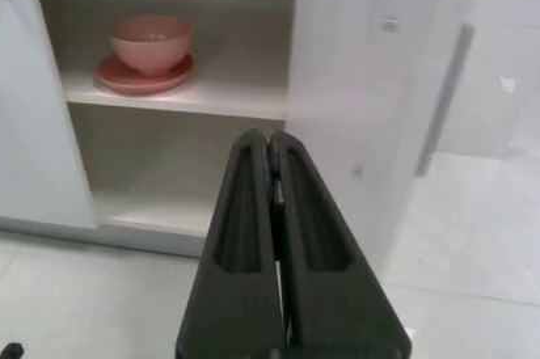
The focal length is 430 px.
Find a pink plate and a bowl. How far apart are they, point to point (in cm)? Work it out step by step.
Pink plate: at (118, 76), depth ≈ 72.9 cm
Bowl: at (136, 47), depth ≈ 69.5 cm
Gap across the image ≈ 5.6 cm
Depth gap = 72.9 - 69.5 = 3.4 cm
Total distance = sqrt(gap across the image^2 + depth gap^2) = sqrt(5.6^2 + 3.4^2) = 6.6 cm
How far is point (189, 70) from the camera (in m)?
0.725
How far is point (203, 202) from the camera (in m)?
0.895
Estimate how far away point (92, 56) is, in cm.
82.6
